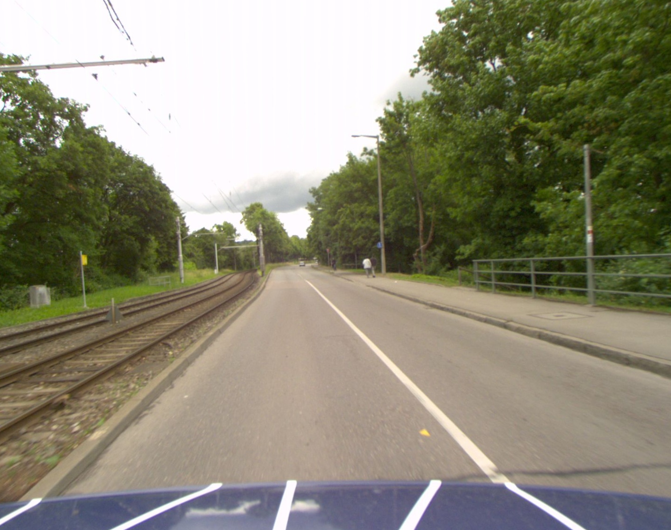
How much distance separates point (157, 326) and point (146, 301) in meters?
11.7

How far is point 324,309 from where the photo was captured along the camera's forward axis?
1385cm

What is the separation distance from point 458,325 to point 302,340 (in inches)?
143

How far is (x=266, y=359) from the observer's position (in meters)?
7.19

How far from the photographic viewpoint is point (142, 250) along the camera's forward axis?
4077 centimetres

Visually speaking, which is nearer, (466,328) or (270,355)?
(270,355)

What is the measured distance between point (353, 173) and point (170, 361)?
35482mm

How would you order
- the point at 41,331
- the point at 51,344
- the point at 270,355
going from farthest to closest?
1. the point at 41,331
2. the point at 51,344
3. the point at 270,355

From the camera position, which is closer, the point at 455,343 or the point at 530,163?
the point at 455,343

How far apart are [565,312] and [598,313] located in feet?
2.05

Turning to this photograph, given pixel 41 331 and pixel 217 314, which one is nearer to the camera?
pixel 41 331

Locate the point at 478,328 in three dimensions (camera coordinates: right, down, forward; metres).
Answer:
(3.05, 1.38, 9.63)

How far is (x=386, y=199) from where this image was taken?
40104mm

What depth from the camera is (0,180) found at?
52.2ft

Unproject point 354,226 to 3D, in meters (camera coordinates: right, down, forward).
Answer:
(1.48, -3.48, 38.60)

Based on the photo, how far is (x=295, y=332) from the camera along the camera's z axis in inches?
381

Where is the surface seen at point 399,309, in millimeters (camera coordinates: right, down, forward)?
(1895, 1378, 13330)

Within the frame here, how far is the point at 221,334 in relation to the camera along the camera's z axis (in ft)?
31.6

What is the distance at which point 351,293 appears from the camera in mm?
20135

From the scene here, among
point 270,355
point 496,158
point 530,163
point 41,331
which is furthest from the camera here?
point 496,158

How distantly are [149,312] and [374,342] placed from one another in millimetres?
12109

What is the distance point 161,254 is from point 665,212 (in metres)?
54.8

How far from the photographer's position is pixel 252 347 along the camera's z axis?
8.52 m
